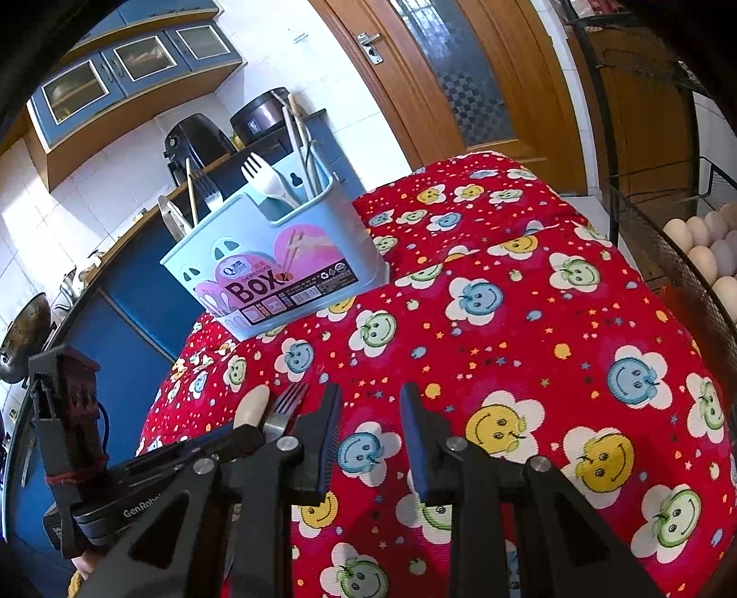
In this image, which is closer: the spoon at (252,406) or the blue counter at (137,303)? the spoon
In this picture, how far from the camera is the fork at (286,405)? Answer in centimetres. 19.8 centimetres
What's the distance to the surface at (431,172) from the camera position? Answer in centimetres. 36.1 centimetres
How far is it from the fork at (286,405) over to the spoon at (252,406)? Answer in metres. 0.029 metres
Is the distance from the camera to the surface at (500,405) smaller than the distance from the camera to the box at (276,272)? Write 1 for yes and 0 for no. 1
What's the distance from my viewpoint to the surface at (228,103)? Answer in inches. 44.6 inches
